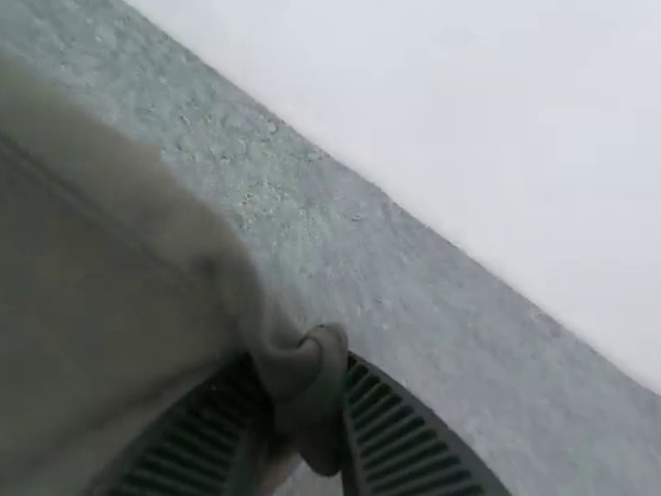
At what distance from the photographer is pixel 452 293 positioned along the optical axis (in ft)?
1.405

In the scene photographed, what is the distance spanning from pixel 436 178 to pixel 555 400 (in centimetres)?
21.5

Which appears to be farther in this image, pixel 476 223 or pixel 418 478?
pixel 476 223

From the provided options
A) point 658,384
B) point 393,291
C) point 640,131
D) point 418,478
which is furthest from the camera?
point 658,384

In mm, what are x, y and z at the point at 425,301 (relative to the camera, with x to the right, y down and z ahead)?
(73, 41, 409)

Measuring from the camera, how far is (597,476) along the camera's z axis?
44.0cm

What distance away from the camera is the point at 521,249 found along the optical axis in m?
0.438

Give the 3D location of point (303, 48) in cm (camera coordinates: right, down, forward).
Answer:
(-1.8, -13.7, 37.4)

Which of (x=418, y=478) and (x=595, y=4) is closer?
(x=418, y=478)

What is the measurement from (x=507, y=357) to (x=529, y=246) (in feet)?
0.303

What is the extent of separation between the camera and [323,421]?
0.363ft

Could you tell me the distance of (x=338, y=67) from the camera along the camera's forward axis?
37.5cm

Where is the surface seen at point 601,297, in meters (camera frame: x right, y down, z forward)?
(0.228, 0.042, 0.447)

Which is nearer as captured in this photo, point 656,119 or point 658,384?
point 656,119

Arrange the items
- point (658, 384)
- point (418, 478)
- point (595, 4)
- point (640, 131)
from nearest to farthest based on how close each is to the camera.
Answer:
point (418, 478) → point (595, 4) → point (640, 131) → point (658, 384)

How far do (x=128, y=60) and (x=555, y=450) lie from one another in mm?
424

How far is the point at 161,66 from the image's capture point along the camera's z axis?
359mm

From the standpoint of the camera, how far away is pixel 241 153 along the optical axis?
0.367 meters

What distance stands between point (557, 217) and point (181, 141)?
0.902 feet

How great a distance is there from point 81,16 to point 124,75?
0.147 feet

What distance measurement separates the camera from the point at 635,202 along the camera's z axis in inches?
14.57

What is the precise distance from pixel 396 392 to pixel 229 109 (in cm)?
30.9

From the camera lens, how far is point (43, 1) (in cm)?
33.1
